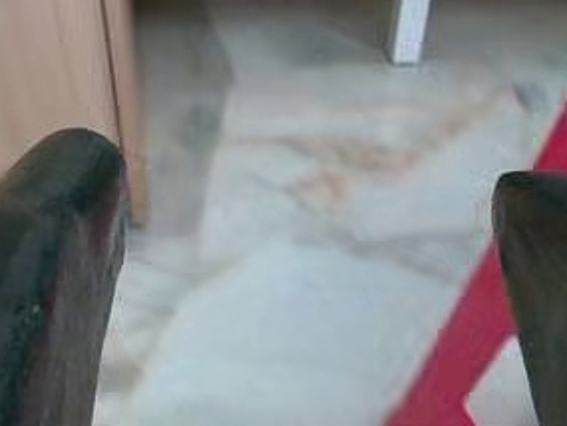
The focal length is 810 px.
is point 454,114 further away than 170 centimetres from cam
no
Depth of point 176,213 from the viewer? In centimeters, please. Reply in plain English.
Roughly 90.4 centimetres from the viewpoint.
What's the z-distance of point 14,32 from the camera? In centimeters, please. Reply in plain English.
Close to 67.8 centimetres.
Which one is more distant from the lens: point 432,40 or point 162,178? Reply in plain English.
Point 432,40 is further away.
